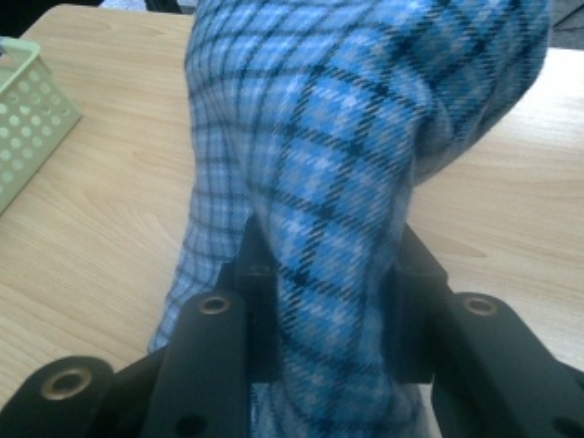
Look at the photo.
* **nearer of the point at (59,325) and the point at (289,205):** The point at (289,205)
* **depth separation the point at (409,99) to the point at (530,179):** 22.2 cm
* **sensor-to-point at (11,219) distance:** 38.0 cm
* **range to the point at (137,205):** 35.7 cm
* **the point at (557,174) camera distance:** 29.0 cm
